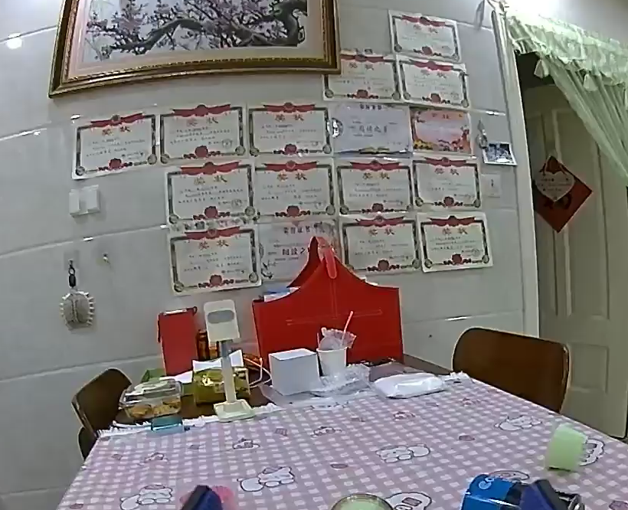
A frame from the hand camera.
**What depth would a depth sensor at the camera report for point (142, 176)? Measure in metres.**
Around 1.43m.

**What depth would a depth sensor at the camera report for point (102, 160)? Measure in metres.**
Around 1.41m.

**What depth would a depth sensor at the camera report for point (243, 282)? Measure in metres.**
Around 1.48m.

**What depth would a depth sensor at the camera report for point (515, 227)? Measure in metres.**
Around 1.72m.

